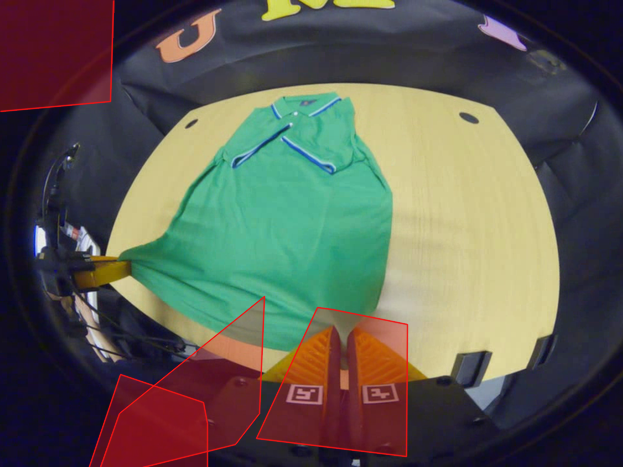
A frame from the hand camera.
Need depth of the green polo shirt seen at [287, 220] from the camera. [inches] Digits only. 12.2
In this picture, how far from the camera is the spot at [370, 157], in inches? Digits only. 12.3
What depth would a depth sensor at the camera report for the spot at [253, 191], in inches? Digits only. 13.5
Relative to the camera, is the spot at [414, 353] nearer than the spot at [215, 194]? yep
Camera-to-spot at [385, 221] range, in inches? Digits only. 11.0
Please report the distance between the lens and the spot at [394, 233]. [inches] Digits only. 10.7
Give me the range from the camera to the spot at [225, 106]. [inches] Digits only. 21.2
